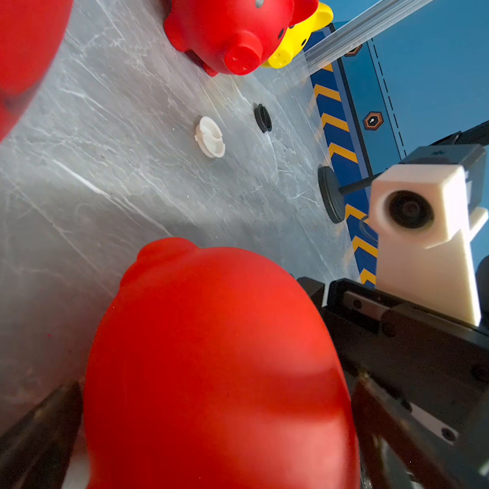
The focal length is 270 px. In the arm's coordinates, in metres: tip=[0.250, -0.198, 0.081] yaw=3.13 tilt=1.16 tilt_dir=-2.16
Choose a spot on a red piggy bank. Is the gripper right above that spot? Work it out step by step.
Red piggy bank: pixel (217, 398)
Where the gripper would land: (219, 395)
Error right in the picture ≈ -0.021 m
Error up in the picture ≈ 0.001 m
Picture right, in the arm's axes = (cos(yaw), sin(yaw)) = (cos(3.13), sin(3.13)) = (-1.000, 0.012)
Picture up, in the arm's axes = (-sin(yaw), cos(yaw)) = (-0.012, -1.000)
Move = error right × picture right + error up × picture up = -0.021 × (-1.000, 0.012) + 0.001 × (-0.012, -1.000) = (0.021, -0.001) m
Goal = tip + move = (0.250, -0.198) + (0.021, -0.001) = (0.271, -0.199) m
Length of the move = √(0.021² + (-0.001)²) = 0.021 m
Lined up (within 0.02 m)? 0.021 ≥ 0.02, so no
